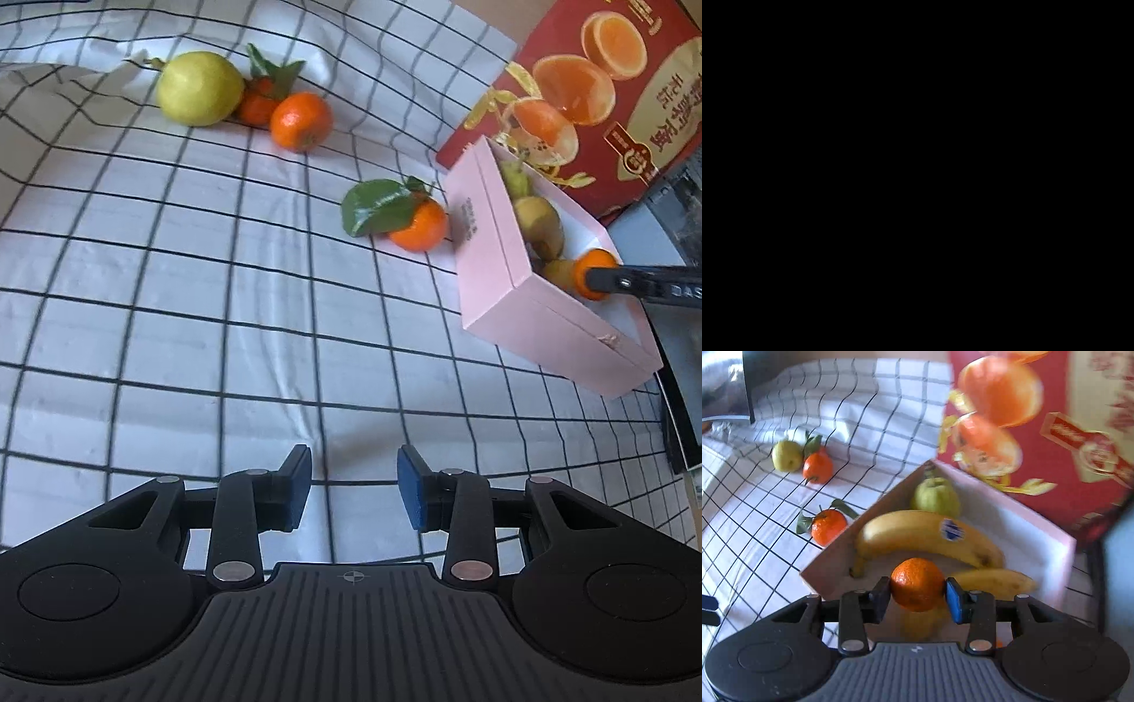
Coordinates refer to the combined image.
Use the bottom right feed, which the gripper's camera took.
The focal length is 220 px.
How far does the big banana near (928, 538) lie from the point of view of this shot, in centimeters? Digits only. 19.2
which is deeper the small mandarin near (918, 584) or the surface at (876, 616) small mandarin near (918, 584)
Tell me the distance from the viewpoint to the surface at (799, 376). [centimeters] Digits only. 33.8
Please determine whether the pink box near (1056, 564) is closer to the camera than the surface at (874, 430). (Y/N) Y
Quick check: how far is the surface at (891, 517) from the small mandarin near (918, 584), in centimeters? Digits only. 8.5
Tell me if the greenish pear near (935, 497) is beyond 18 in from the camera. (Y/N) N
